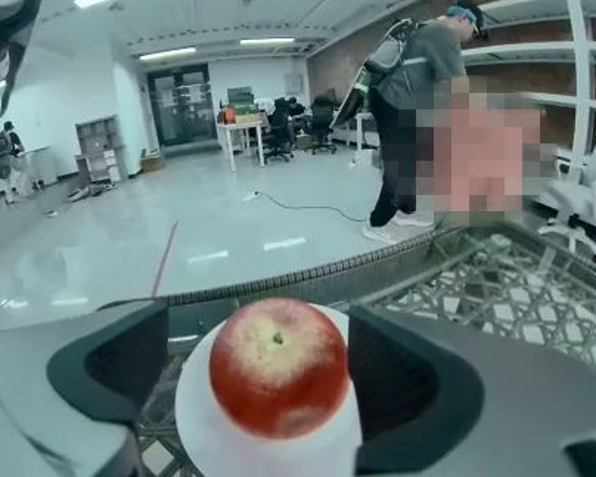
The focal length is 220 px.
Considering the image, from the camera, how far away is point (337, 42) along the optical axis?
3944 mm

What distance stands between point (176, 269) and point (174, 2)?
3.882m

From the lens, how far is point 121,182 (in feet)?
10.945

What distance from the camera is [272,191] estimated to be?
251.8 centimetres

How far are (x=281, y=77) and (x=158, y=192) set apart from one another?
415.6 cm

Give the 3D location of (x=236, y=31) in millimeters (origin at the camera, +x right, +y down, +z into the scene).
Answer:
(-1142, -4423, 3357)

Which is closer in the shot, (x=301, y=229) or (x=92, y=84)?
(x=301, y=229)

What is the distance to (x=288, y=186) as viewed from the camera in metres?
2.628

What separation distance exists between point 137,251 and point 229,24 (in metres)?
4.695

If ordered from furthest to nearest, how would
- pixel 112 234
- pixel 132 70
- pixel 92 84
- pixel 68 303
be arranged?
1. pixel 132 70
2. pixel 92 84
3. pixel 112 234
4. pixel 68 303

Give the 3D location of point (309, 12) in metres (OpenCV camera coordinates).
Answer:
(0.451, -4.302, 2.997)

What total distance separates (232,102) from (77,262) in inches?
118.17

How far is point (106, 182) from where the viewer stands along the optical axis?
3.234 meters

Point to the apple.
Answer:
(278, 366)

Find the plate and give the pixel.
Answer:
(272,476)

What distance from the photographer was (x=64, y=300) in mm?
959

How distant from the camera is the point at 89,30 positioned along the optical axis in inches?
61.56

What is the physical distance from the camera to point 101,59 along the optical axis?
2217 mm

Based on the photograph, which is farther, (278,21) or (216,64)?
(216,64)
